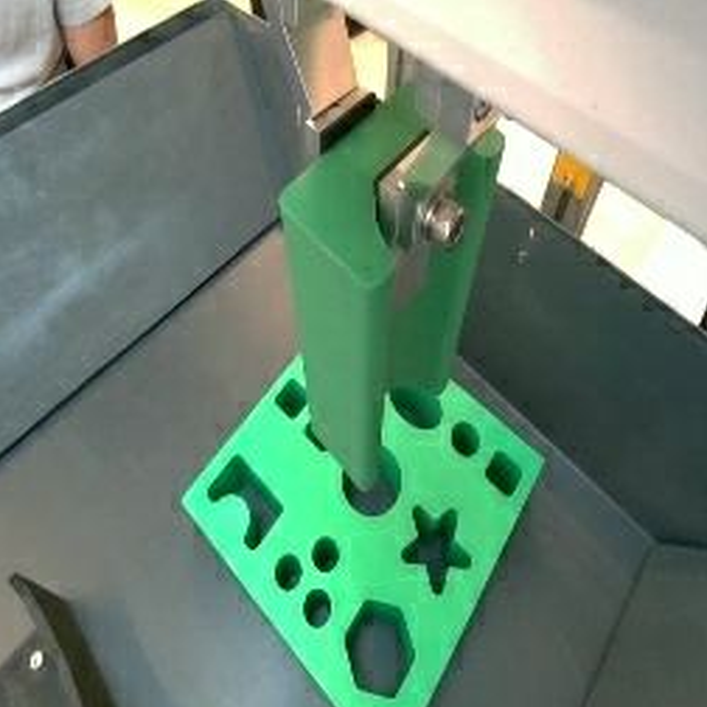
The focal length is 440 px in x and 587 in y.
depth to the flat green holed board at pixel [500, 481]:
0.42 m.
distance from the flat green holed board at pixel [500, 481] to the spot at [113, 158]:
0.49 m.
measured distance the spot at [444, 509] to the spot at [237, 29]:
0.50 m.
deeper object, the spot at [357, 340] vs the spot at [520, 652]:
The spot at [520, 652].
